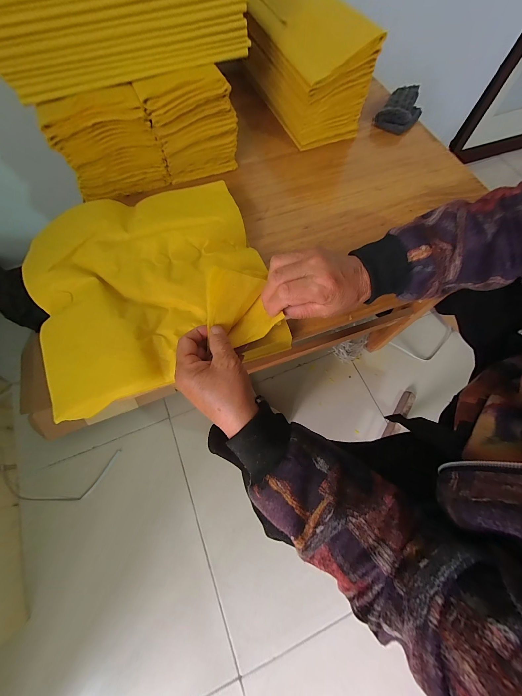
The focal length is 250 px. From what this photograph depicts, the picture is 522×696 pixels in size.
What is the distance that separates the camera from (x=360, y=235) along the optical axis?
397mm

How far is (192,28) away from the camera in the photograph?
0.324m

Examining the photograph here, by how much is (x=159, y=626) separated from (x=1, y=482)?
530mm

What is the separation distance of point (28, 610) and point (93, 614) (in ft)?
0.474

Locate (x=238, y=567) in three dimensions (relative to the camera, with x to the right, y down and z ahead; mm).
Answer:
(-55, 534, 603)

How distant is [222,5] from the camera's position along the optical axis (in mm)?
316

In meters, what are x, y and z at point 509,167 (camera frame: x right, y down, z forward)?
(1.254, -0.909, 1.252)

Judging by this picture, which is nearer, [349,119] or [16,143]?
[349,119]

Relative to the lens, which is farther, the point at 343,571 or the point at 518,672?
the point at 343,571

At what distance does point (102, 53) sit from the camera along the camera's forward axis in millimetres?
315

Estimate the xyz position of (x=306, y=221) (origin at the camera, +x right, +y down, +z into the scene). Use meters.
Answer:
(0.074, -0.207, 0.406)

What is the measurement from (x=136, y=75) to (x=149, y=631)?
3.457 feet

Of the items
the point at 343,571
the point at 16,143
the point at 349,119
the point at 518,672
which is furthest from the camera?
the point at 16,143

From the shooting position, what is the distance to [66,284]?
0.321m

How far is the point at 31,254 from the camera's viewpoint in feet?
1.092

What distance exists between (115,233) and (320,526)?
0.406 meters

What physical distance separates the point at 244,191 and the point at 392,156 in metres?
0.297

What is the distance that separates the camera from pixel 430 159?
46.5cm

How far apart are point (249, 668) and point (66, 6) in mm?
1129

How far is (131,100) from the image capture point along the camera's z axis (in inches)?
13.04

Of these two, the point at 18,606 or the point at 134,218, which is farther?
the point at 18,606

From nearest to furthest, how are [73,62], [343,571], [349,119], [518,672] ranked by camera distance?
1. [518,672]
2. [343,571]
3. [73,62]
4. [349,119]

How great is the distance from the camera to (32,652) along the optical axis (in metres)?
0.539
